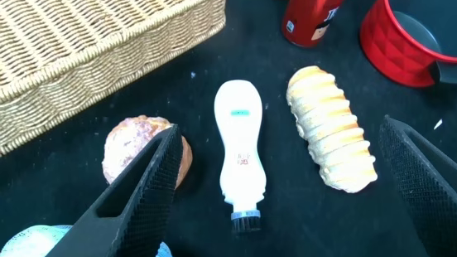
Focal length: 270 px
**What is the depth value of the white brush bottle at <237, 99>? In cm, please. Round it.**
27 centimeters

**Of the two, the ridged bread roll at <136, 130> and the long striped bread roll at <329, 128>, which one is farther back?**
the long striped bread roll

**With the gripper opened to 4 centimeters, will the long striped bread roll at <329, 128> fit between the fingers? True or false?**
false

